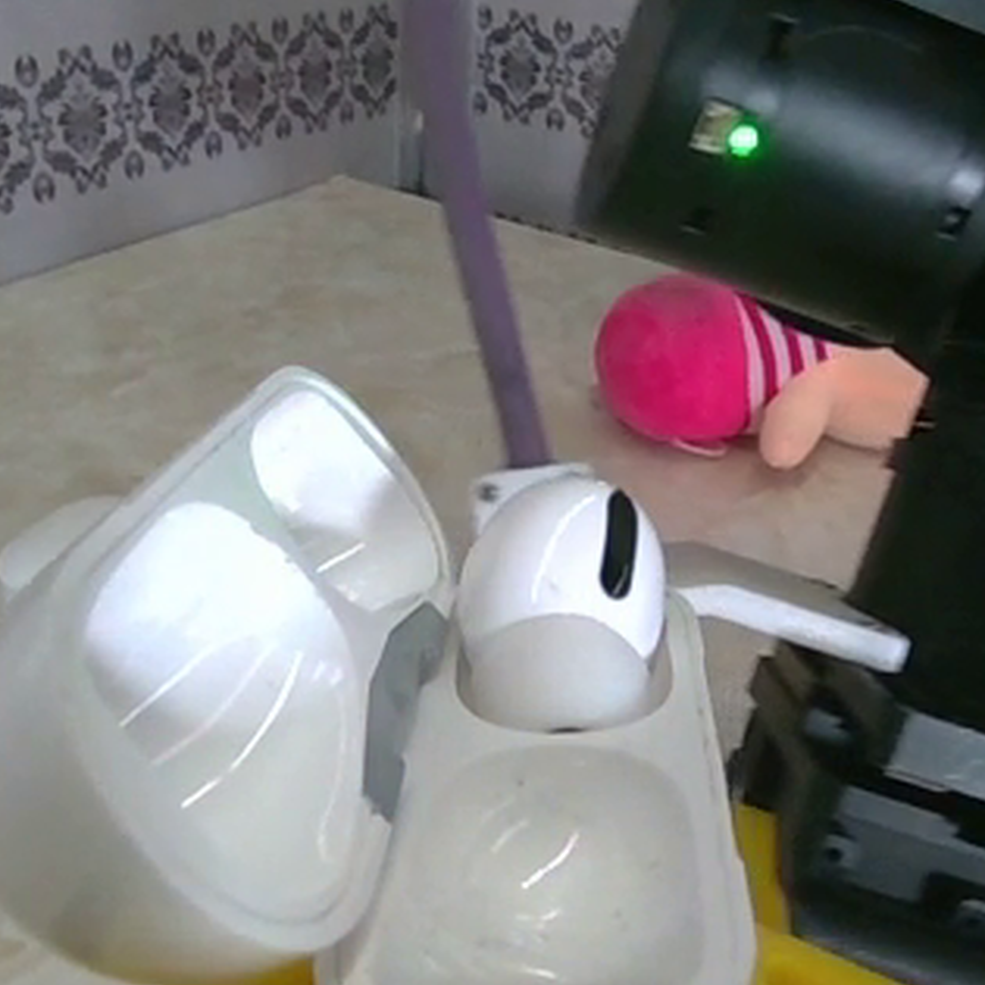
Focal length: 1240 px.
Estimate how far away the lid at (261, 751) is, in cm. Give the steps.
Real size ≈ 2.3 cm
Edge pixels: (83, 536), (374, 888)
Apparent size = √((374 - 83)² + (888 - 536)²) = 457 px
Depth = focal length × real size / apparent size = 1240 × 2.3 / 457 = 6.2 cm
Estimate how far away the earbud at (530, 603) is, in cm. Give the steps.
Real size ≈ 1.5 cm
Edge pixels: (458, 603), (664, 603)
Apparent size = 664 - 458 = 206 px
Depth = focal length × real size / apparent size = 1240 × 1.5 / 206 = 9.0 cm
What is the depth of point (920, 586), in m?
0.211
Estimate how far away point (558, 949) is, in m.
0.061
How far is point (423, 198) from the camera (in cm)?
78.5
